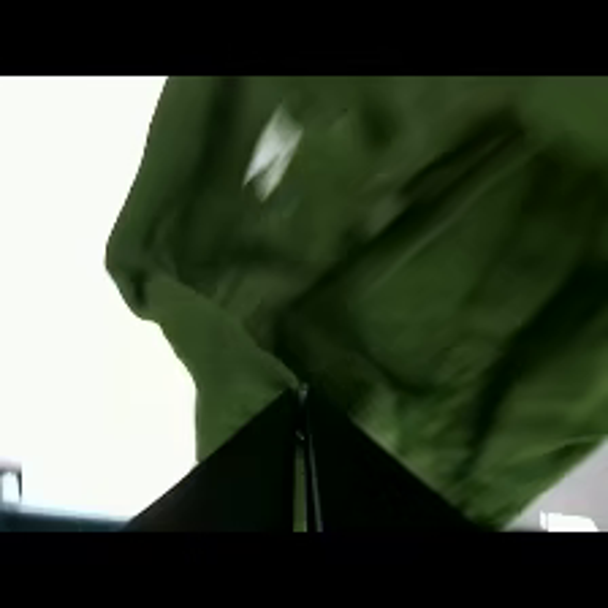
What's the depth to point (80, 147)?
(A) 0.457 m (B) 0.096 m (C) 0.210 m
C
What's the depth to point (47, 150)?
(A) 0.207 m (B) 0.333 m
A
What's the depth to point (123, 107)?
(A) 0.128 m (B) 0.078 m (C) 0.343 m (D) 0.209 m
D
What's the depth to point (25, 104)?
(A) 0.111 m (B) 0.061 m (C) 0.201 m (D) 0.034 m
C
What's the depth to point (118, 107)?
(A) 0.209 m (B) 0.107 m (C) 0.408 m (D) 0.055 m
A
What's the depth to point (44, 104)?
(A) 0.349 m (B) 0.202 m
B
Along the viewing direction, how far away is point (61, 354)?
(A) 0.073 m (B) 0.041 m (C) 0.131 m (D) 0.236 m
D
